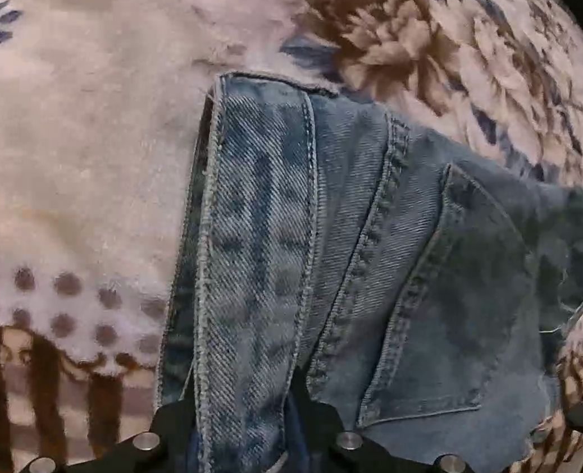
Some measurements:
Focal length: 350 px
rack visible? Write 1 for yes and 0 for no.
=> 0
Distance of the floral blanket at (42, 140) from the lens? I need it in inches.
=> 5.3 inches
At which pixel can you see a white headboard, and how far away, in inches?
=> I can't spot any white headboard.
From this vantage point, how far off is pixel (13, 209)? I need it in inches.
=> 4.9 inches
